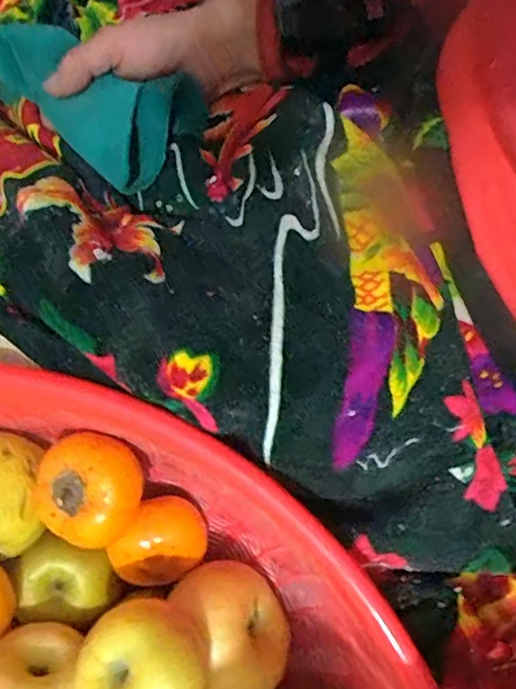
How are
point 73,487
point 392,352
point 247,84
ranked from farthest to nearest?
point 247,84 → point 73,487 → point 392,352

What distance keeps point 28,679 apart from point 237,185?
291mm

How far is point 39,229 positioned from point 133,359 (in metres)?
0.086

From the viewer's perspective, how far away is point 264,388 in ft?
0.863

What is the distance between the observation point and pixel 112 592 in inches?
14.89

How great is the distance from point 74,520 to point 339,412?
0.543 ft

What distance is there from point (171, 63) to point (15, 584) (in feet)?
1.129

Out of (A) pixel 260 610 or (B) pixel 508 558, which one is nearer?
(B) pixel 508 558

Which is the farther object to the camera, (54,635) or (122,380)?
(54,635)

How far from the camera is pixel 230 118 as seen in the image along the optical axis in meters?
0.354

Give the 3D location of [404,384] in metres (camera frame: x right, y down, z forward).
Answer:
(0.071, 0.019, 0.270)

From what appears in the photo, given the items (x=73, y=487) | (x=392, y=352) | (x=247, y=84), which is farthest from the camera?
(x=247, y=84)

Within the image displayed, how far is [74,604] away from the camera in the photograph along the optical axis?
36.7 centimetres

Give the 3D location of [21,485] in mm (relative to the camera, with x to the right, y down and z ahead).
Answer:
(-139, 82, 338)

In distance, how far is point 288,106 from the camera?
1.073 feet

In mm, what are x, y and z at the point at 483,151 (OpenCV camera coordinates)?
(111, -95, 272)

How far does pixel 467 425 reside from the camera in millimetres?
266

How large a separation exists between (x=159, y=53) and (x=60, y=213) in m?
0.141

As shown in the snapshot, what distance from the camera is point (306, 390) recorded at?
0.264 m

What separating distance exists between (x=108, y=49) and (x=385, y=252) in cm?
22.3

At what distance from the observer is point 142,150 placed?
1.120 ft

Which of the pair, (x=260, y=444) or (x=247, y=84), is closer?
(x=260, y=444)

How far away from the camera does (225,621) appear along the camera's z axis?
0.328 meters
